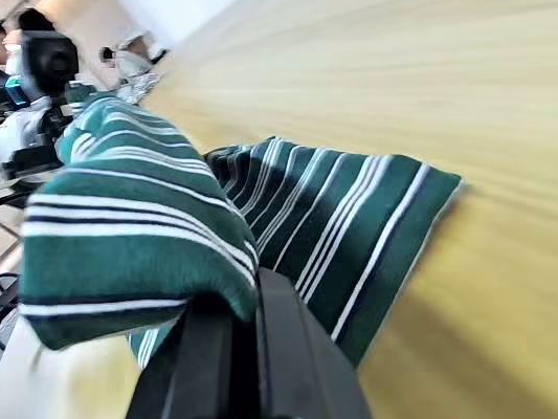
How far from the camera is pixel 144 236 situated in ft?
0.24

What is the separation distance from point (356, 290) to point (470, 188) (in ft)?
0.21

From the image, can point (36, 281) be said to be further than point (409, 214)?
No

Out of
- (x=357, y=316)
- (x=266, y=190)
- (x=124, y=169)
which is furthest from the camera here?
(x=266, y=190)

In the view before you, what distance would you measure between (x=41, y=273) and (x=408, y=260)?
4.72 inches

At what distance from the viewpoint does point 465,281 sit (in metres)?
0.11

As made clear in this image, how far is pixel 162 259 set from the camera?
7.3cm

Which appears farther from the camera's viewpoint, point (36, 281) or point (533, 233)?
point (533, 233)

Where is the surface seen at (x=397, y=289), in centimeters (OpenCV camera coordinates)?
(4.5, 3.1, 12.3)

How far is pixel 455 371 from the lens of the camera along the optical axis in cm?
9.6

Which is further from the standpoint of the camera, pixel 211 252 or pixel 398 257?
pixel 398 257

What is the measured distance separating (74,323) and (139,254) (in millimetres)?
20

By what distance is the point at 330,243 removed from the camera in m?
0.15

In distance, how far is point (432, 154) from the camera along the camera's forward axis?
0.525 ft

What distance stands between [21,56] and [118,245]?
265 mm

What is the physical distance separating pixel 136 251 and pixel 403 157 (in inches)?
4.91

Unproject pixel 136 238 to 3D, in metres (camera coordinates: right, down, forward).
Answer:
(-0.034, 0.007, 0.074)

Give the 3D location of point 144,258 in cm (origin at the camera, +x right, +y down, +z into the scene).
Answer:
(-3.2, 1.1, 7.2)

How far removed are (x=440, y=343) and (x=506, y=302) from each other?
2.3cm

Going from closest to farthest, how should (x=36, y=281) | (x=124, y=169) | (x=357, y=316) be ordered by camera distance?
(x=36, y=281)
(x=124, y=169)
(x=357, y=316)

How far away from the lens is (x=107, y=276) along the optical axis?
0.07 meters

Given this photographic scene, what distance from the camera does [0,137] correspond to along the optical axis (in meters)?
0.29

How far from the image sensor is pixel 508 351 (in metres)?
0.09
